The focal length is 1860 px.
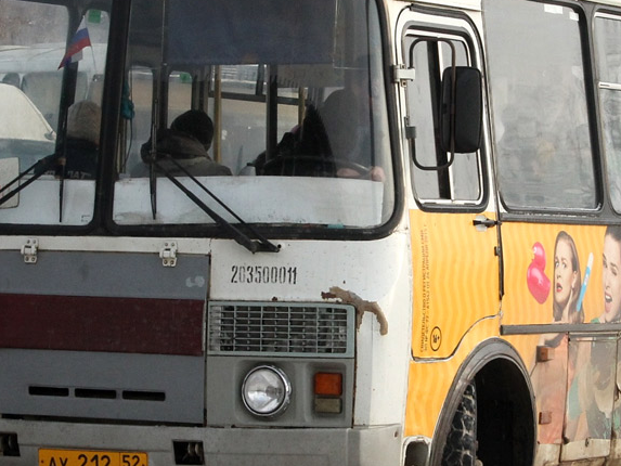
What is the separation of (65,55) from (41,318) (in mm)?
1085

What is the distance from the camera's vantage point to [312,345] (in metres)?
7.20

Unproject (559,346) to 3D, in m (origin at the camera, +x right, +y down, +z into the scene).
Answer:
(1.16, 0.53, 8.63)

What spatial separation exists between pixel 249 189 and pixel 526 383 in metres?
1.73

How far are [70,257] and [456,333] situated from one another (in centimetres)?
162

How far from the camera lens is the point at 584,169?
8974 mm

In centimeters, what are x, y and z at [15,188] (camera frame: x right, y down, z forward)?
(-120, -18, 764)

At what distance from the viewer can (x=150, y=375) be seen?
24.1ft

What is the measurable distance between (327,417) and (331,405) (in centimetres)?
5

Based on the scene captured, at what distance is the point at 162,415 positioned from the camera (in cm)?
733

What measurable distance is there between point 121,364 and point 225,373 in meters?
0.43

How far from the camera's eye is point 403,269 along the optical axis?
24.0ft

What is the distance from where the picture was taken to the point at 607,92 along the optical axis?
9.23m

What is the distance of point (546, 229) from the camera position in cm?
855

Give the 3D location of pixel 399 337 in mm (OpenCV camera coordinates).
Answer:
(349, 410, 7307)

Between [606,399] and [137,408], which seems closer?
[137,408]

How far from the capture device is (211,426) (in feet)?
23.9

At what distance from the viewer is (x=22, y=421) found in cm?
750

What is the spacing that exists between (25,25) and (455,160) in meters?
1.89

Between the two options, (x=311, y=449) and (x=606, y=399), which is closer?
(x=311, y=449)

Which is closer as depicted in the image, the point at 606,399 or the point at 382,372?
the point at 382,372
